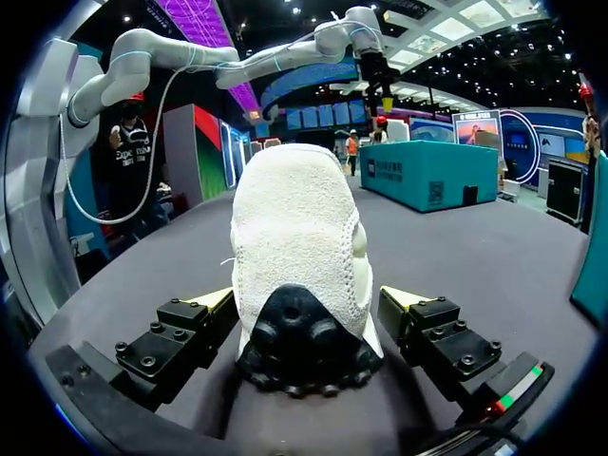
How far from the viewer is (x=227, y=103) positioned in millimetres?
5287

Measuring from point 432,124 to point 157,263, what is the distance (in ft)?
25.904

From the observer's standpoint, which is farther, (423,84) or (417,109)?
(417,109)

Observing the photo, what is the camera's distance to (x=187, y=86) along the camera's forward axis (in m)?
3.566

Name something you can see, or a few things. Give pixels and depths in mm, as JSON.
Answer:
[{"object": "empty shoebox", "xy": [427, 171], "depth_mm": 326}]

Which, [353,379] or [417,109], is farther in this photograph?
[417,109]

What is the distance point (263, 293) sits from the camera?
8.2cm

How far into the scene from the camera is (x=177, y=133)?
369.1 centimetres

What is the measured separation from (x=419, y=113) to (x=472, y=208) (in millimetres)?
7800

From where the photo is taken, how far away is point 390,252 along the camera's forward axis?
23.2cm

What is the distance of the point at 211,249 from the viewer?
0.959 ft

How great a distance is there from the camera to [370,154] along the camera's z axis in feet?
1.845

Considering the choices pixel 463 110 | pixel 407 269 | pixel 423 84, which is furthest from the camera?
pixel 463 110

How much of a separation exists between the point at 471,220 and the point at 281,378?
1.267 ft

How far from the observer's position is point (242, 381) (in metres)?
0.089

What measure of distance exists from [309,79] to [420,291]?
7.350 meters

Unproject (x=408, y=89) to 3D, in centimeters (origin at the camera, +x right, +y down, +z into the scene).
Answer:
(367.6, -475.0, 567.3)

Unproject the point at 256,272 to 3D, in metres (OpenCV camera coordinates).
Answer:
(-0.022, 0.023, 0.083)
